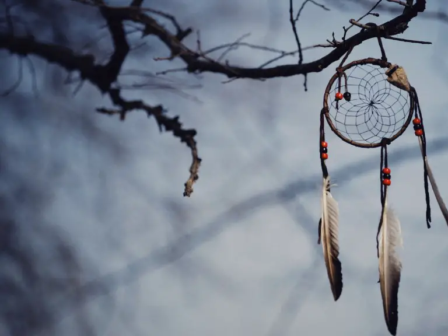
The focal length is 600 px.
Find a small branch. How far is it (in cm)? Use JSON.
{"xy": [406, 40], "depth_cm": 65.6}
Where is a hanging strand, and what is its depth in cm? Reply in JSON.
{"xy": [433, 185], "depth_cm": 62.5}
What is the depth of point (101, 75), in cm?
84.4
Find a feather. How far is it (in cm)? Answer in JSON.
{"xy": [447, 213], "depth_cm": 60.9}
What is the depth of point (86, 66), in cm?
84.2
